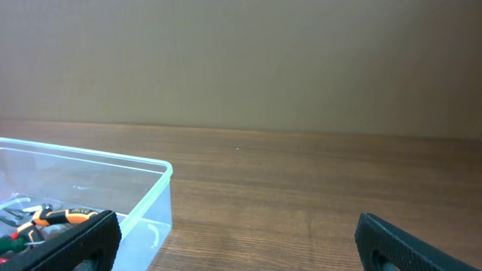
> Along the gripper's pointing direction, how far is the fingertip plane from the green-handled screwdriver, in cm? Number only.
14.3
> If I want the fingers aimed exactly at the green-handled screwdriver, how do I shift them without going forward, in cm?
28.2 left / 17.9 down
